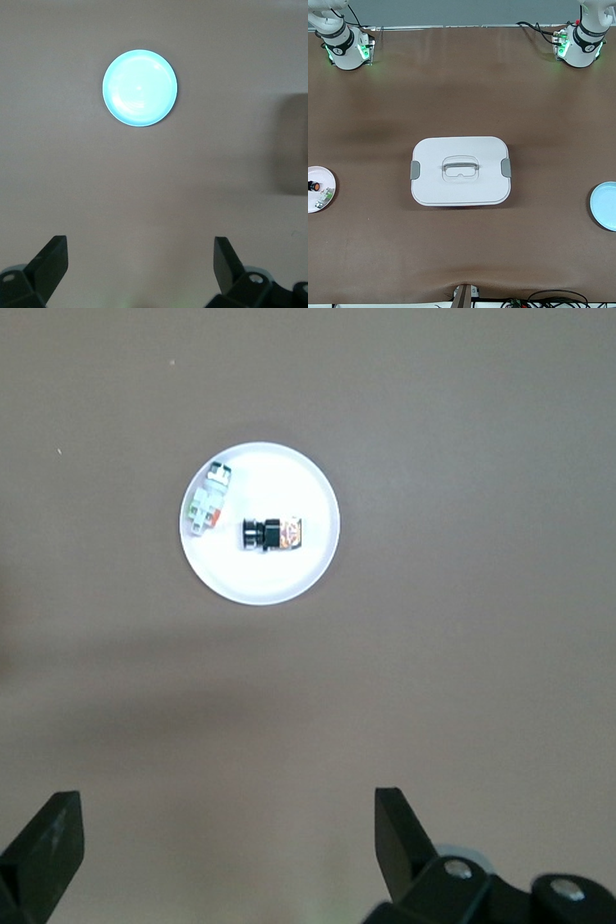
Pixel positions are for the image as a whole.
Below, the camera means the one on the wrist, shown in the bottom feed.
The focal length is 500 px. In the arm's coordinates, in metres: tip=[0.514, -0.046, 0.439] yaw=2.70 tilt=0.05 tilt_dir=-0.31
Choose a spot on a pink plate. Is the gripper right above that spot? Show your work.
Pink plate: pixel (258, 581)
Spot straight below the gripper: (265, 622)
Gap right in the image ≈ -0.007 m
Gap up in the image ≈ 0.051 m
Image right, in the arm's axes = (cos(yaw), sin(yaw)) = (cos(2.70), sin(2.70)) = (-0.904, 0.427)
Image up, in the arm's axes = (-sin(yaw), cos(yaw)) = (-0.427, -0.904)
Move = gap right × image right + gap up × image up = -0.007 × (-0.904, 0.427) + 0.051 × (-0.427, -0.904) = (-0.015, -0.049) m
Target = tip + move = (0.514, -0.046) + (-0.015, -0.049) = (0.499, -0.095) m
Distance to move = √((-0.015)² + (-0.049)²) = 0.051 m
Lined up (within 0.02 m)? 0.051 ≥ 0.02, so no
